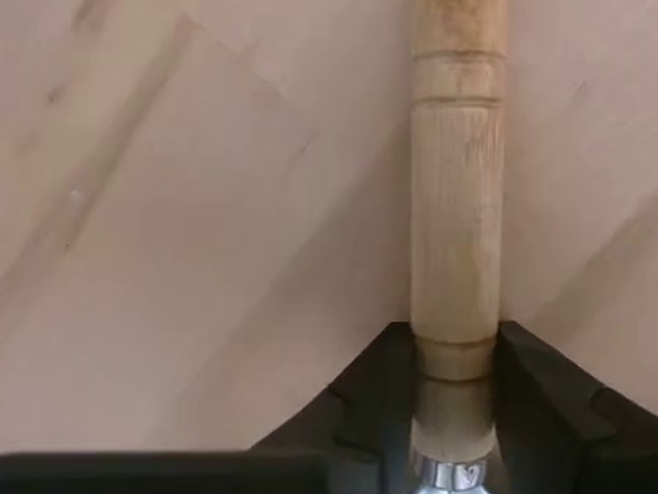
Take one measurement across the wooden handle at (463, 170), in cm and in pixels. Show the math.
Physical size ≈ 1.6 cm
Opposite edges: (411, 170), (500, 171)
Size in pixels = √((500 − 411)² + (171 − 170)²) = 89 px
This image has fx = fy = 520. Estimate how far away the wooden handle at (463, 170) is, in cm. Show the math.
Distance from the camera = focal length × physical size / size in pixels = 520 × 1.6 / 89 = 9.3 cm
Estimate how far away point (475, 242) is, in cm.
9.4
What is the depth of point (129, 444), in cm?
12.3
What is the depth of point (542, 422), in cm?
7.4
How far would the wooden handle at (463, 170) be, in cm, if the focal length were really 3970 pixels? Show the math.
Distance from the camera = focal length × physical size / size in pixels = 3970 × 1.6 / 89 = 71.4 cm
